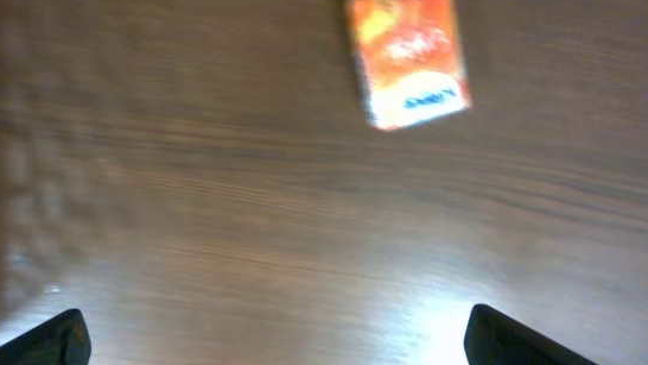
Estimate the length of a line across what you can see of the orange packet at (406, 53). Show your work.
Physical span ≈ 5.5 cm
Opposite edges: (359, 63), (458, 43)
Apparent span = √((458 - 359)² + (63 - 43)²) = 101 px
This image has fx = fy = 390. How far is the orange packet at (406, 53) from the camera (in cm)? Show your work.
Depth = focal length × physical span / apparent span = 390 × 5.5 / 101 = 21.2 cm
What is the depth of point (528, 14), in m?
0.23
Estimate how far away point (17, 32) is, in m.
0.24
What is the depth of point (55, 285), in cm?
28.9
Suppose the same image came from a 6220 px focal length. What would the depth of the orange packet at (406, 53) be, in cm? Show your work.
Depth = focal length × physical span / apparent span = 6220 × 5.5 / 101 = 338.7 cm
